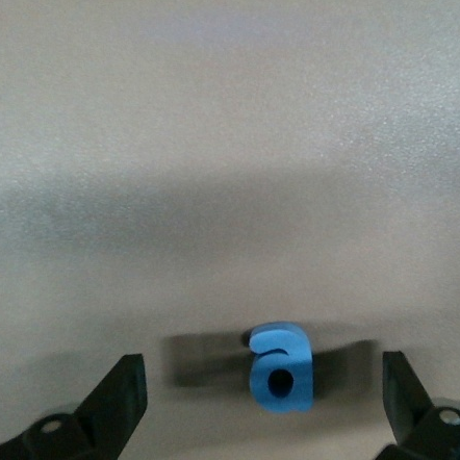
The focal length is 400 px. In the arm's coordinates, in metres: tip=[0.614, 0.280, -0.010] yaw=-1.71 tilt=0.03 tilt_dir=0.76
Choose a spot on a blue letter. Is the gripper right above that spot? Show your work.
Blue letter: pixel (281, 376)
Where the gripper would land: (265, 358)
Gap right in the image ~ 0.006 m
Gap up in the image ~ -0.003 m
Image right, in the arm's axes = (cos(yaw), sin(yaw)) = (cos(-1.71), sin(-1.71)) = (-0.139, -0.990)
Image up, in the arm's axes = (-sin(yaw), cos(yaw)) = (0.990, -0.139)
Move = gap right * image right + gap up * image up = 0.006 * (-0.139, -0.990) + (-0.003) * (0.990, -0.139) = (-0.004, -0.006) m
Target = tip + move = (0.614, 0.280) + (-0.004, -0.006) = (0.610, 0.274) m
Length of the move = sqrt((-0.004)**2 + (-0.006)**2) = 0.007 m
Lined up (within 0.02 m)? 0.007 < 0.02, so yes
